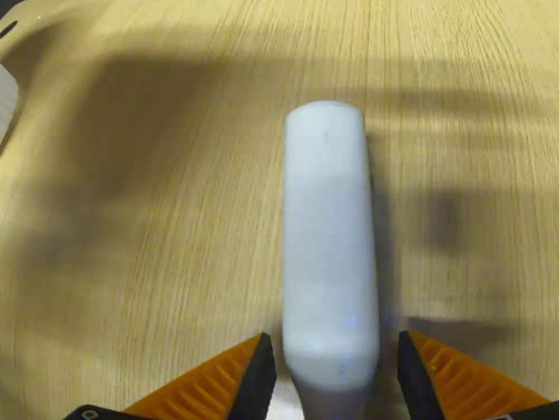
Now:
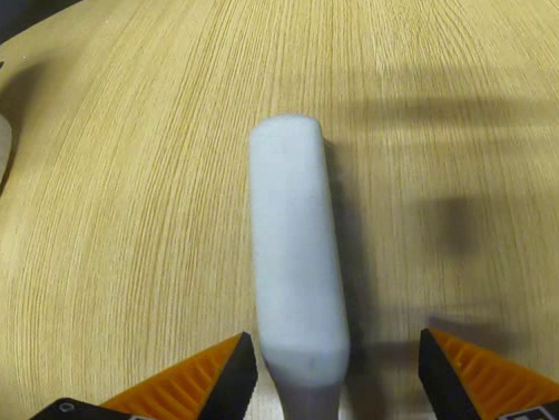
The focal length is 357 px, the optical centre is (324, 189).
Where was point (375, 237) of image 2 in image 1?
[403, 234]
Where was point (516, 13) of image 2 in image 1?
[554, 24]
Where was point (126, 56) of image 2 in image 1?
[148, 24]
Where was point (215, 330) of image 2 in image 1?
[224, 321]
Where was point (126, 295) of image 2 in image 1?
[127, 275]
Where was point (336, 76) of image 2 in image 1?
[372, 64]
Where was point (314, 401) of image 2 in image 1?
[338, 405]
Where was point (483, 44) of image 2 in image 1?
[521, 49]
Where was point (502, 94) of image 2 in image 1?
[537, 101]
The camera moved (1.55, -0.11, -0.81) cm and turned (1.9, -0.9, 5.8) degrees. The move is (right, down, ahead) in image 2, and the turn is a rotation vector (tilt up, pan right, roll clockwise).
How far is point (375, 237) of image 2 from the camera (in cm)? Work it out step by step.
Match in image 1: (403, 234)
Lens distortion: too large to triangulate
Depth: about 15.7 cm
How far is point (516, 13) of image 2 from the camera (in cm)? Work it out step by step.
Match in image 1: (554, 24)
Lens distortion: too large to triangulate
Depth: about 21.1 cm
